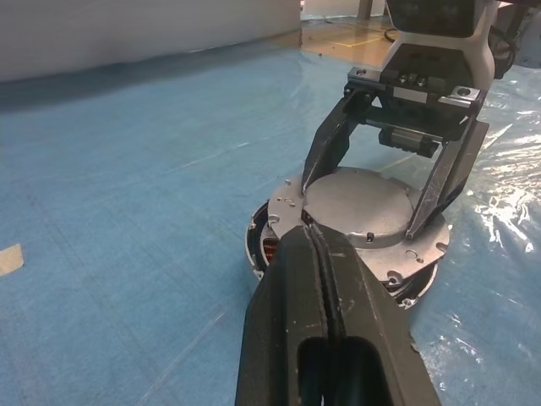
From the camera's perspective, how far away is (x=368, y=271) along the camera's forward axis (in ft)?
0.24

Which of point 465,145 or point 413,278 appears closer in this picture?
point 413,278

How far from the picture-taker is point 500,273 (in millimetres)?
189

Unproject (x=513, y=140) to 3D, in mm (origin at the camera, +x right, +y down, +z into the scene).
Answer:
(248, -67, 334)

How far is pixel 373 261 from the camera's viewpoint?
15.1 centimetres

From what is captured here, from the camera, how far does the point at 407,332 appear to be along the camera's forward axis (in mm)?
63

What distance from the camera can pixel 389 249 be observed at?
157 millimetres

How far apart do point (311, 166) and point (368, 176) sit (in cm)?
3.5

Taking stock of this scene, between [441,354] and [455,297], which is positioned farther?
[455,297]

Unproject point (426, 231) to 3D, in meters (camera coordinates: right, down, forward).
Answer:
(0.078, 0.013, 0.166)

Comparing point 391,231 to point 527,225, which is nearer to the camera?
point 391,231

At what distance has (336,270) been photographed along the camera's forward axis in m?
0.07

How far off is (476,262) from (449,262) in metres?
0.02

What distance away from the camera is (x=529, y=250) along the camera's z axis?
20.4 centimetres

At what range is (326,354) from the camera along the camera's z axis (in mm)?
62

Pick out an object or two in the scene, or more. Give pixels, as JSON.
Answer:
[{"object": "motor housing", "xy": [270, 249]}]

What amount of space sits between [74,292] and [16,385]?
0.166 feet

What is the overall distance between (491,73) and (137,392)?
0.24 m
